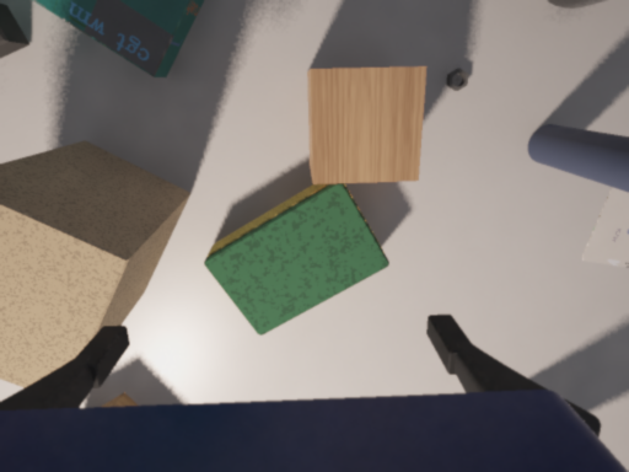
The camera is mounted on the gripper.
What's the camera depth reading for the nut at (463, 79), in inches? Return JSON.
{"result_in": 8.5}

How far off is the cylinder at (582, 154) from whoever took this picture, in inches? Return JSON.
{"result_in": 7.4}

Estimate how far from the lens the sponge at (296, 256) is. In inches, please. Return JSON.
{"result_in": 8.7}

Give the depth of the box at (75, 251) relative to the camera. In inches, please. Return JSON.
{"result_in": 5.6}

